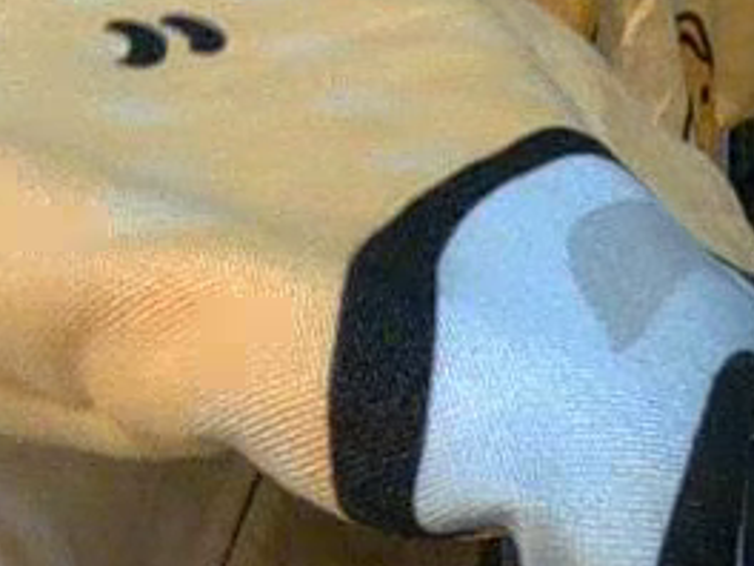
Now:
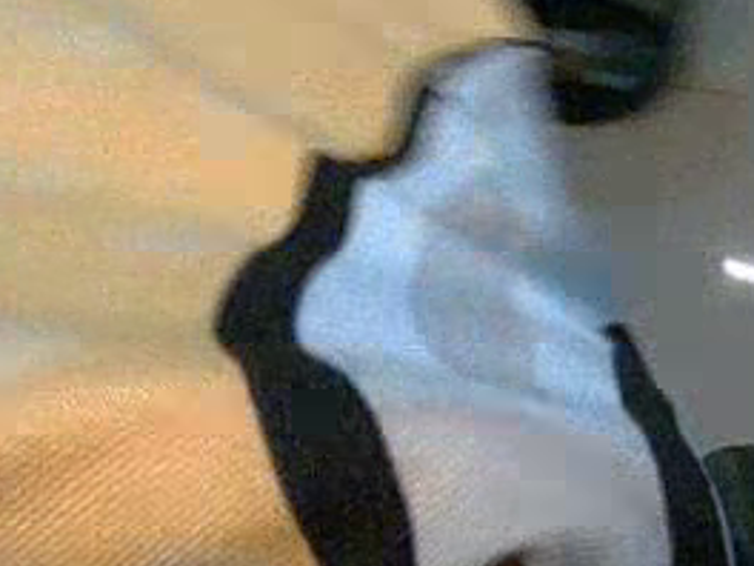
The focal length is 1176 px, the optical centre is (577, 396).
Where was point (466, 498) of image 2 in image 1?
moved
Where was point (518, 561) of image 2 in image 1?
moved
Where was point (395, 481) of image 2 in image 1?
moved
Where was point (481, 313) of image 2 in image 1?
moved
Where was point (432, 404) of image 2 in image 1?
moved
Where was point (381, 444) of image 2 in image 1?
moved
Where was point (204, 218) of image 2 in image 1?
moved
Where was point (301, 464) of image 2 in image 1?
on the gripper
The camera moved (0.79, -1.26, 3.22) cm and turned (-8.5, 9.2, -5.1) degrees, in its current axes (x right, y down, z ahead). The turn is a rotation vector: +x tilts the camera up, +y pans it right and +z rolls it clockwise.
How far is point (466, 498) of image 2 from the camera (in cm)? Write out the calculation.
Match in image 1: it moved, so can't triangulate
Estimated depth ~ 6.7 cm
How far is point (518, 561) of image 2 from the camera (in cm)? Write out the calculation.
Match in image 1: it moved, so can't triangulate
Estimated depth ~ 6.8 cm
